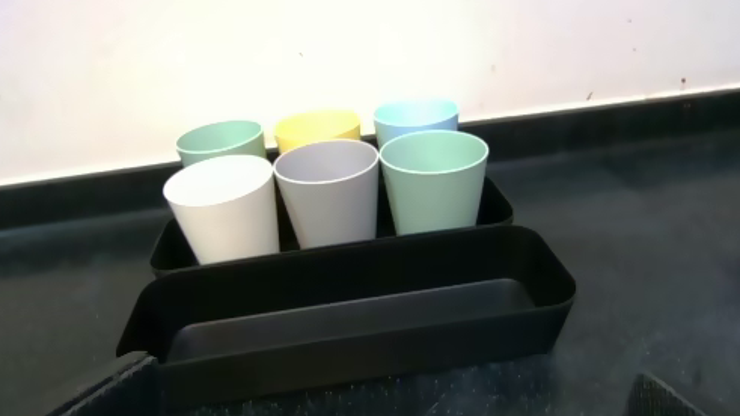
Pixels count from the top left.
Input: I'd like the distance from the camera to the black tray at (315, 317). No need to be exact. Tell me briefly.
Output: The depth is 342 mm.
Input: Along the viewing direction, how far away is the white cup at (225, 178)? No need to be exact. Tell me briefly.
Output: 376 mm, roughly.
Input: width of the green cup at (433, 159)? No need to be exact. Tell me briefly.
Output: Close to 68 mm.
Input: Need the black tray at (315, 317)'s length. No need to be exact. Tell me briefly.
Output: 267 mm or so.
